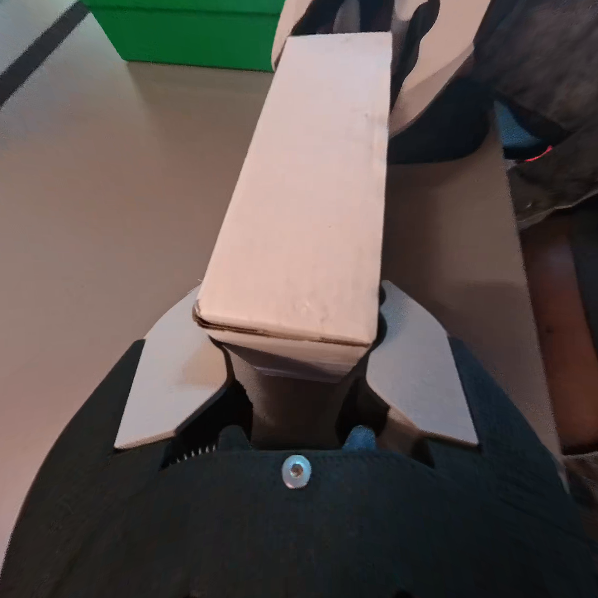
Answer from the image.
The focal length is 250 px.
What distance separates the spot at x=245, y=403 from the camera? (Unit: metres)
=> 0.159 metres.
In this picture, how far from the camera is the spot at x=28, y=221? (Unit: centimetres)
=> 23.1 centimetres.
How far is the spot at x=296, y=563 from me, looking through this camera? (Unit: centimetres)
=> 3.9 centimetres.
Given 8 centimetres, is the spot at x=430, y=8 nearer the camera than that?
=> No.
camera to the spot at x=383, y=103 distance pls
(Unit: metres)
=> 0.102 metres.
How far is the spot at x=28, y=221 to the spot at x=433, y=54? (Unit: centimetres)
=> 33.8 centimetres.
